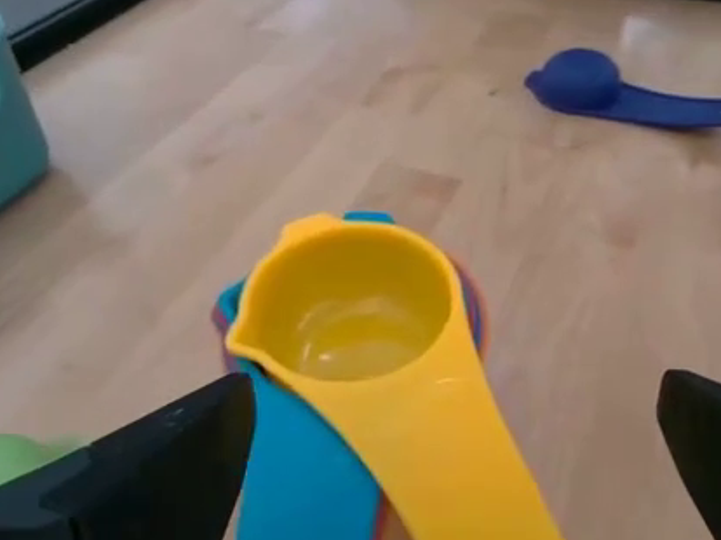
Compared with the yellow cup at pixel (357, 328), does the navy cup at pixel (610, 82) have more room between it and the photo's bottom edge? yes
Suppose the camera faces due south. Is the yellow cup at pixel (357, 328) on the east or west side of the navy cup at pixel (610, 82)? east
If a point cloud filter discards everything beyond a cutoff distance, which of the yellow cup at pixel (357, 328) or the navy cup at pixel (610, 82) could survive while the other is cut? the yellow cup
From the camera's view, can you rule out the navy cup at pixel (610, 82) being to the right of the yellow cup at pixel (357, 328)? no
